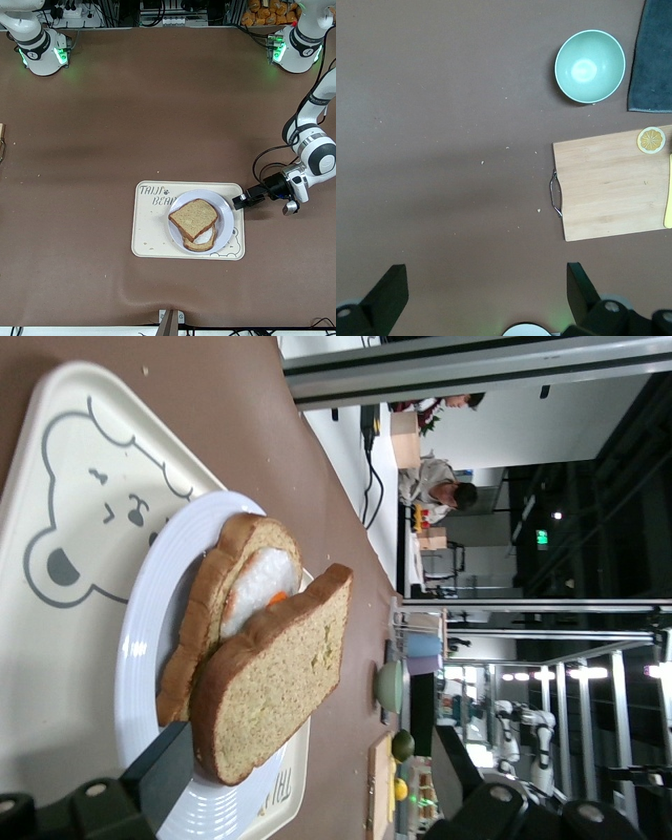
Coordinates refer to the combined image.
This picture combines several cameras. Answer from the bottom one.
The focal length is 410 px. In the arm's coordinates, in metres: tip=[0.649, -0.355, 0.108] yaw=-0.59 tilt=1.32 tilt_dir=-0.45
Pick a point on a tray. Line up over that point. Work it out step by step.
Tray: pixel (63, 493)
Going straight down, the gripper lands at: (91, 730)
Gap right in the picture ≈ -0.017 m
Gap up in the picture ≈ 0.109 m
Picture right, in the arm's axes = (cos(yaw), sin(yaw)) = (cos(-0.59), sin(-0.59)) = (0.831, -0.556)
Picture up, in the arm's axes = (-sin(yaw), cos(yaw)) = (0.556, 0.831)
Move = gap right × picture right + gap up × picture up = -0.017 × (0.831, -0.556) + 0.109 × (0.556, 0.831) = (0.046, 0.100) m
Goal = tip + move = (0.649, -0.355) + (0.046, 0.100) = (0.695, -0.255) m
Distance to move = √(0.046² + 0.100²) = 0.110 m
Lined up to begin with (within 0.02 m)? 0.110 ≥ 0.02, so no
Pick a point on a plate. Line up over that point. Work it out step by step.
Plate: pixel (141, 652)
Going straight down, the gripper lands at: (91, 730)
Gap right in the picture ≈ -0.001 m
Gap up in the picture ≈ 0.038 m
Picture right, in the arm's axes = (cos(yaw), sin(yaw)) = (cos(-0.59), sin(-0.59)) = (0.831, -0.556)
Picture up, in the arm's axes = (-sin(yaw), cos(yaw)) = (0.556, 0.831)
Move = gap right × picture right + gap up × picture up = -0.001 × (0.831, -0.556) + 0.038 × (0.556, 0.831) = (0.020, 0.032) m
Goal = tip + move = (0.649, -0.355) + (0.020, 0.032) = (0.669, -0.323) m
Distance to move = √(0.020² + 0.032²) = 0.038 m
Lined up to begin with (within 0.02 m)? 0.038 ≥ 0.02, so no
